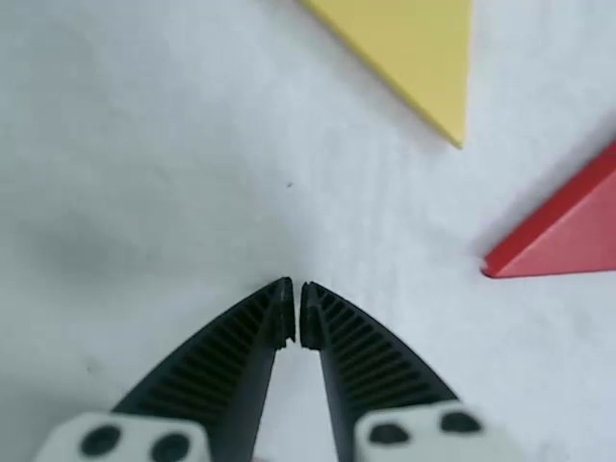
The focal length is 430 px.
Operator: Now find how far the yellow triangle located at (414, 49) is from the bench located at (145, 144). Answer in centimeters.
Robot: 6.9 cm or so.
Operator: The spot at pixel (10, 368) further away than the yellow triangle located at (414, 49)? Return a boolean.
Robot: true
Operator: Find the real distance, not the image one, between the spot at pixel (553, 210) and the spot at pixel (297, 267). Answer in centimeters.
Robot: Roughly 6.9 cm.
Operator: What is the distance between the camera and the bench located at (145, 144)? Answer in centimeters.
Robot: I'd estimate 11.0 cm.
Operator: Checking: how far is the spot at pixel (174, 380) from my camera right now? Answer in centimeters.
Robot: Close to 8.8 cm.
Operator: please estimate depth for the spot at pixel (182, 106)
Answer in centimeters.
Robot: Estimated at 10.7 cm.
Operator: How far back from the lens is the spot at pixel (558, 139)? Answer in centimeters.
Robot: The camera is 11.0 cm from the spot at pixel (558, 139).
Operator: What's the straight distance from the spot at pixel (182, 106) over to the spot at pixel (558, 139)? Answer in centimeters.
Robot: Around 9.4 cm, point to point.
